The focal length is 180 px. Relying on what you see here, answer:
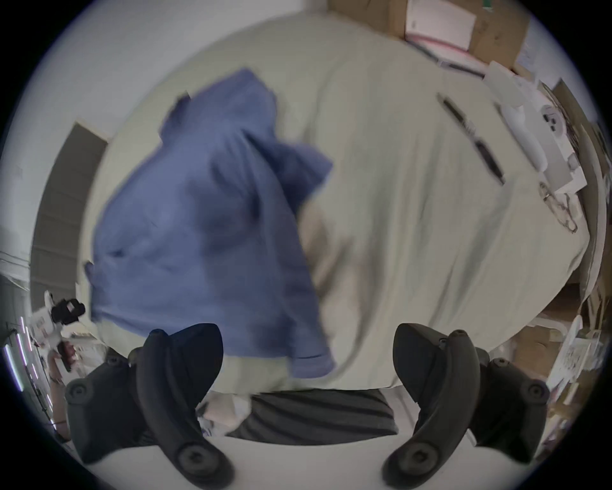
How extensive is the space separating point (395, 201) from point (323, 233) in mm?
76

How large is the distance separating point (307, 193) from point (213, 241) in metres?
0.12

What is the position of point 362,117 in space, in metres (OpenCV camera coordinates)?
(0.064, -0.144, 0.165)

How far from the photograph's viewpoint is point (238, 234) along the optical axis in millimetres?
181

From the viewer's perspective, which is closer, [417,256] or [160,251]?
[417,256]

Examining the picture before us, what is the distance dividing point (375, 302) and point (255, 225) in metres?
0.14

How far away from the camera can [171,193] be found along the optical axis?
187mm

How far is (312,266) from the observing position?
0.16m

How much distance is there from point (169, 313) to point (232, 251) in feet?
0.47

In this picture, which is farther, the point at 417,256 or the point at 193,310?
the point at 193,310

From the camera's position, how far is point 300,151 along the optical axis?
17.1 centimetres

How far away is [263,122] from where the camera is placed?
7.27 inches

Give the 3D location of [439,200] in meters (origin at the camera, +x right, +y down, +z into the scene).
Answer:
(0.137, -0.046, 0.149)

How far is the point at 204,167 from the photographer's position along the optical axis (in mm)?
185

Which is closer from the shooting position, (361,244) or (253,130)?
(361,244)

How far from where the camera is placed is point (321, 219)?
0.530ft

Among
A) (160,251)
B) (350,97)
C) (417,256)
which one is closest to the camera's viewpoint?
(417,256)

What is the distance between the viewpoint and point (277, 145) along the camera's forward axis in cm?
17.6

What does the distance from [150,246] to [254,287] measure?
17.2 centimetres

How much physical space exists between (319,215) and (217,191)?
11.8 centimetres

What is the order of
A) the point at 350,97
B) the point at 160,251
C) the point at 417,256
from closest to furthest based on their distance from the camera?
the point at 417,256 → the point at 350,97 → the point at 160,251

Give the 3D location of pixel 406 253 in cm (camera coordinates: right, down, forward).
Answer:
(9.2, 0.7, 14.9)

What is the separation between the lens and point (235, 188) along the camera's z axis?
0.18 metres
